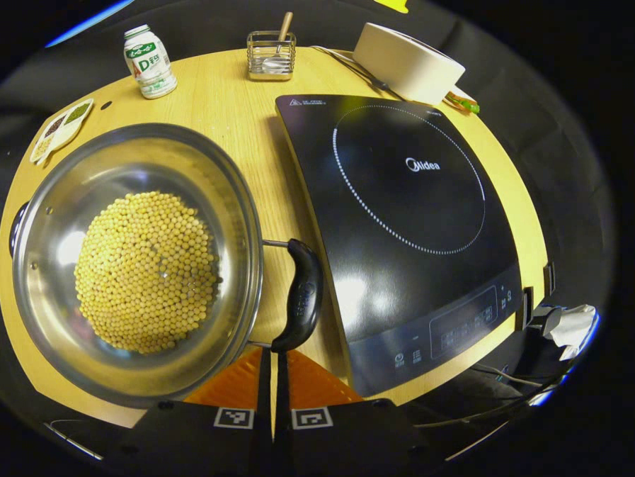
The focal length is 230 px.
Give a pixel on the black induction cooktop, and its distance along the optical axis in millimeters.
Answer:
[405, 221], 179 millimeters

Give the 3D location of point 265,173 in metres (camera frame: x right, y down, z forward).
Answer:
(-0.051, -0.077, 0.219)

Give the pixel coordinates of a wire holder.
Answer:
[271, 54]

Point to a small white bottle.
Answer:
(148, 62)

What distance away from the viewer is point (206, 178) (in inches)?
6.44

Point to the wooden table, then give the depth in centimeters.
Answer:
(229,122), 23.7 centimeters

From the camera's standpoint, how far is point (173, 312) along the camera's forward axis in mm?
153

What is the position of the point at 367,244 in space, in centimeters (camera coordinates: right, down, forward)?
(3.8, 0.5, 16.8)

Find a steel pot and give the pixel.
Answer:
(52,221)

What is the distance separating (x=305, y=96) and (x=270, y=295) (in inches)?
9.25

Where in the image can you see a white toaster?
[405,62]

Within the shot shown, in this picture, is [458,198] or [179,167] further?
[458,198]

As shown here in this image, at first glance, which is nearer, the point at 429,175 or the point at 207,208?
the point at 207,208

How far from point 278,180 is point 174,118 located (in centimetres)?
20.0

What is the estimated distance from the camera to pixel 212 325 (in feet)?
0.510

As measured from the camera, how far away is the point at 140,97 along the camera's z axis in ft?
0.800

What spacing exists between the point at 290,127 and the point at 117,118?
0.341 m

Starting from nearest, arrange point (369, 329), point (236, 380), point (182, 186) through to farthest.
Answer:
1. point (236, 380)
2. point (369, 329)
3. point (182, 186)

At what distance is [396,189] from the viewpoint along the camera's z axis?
0.186 meters

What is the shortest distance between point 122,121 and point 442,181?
46.6 cm

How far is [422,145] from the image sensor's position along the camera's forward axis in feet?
0.696

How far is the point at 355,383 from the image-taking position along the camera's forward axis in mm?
138

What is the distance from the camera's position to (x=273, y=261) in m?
0.194
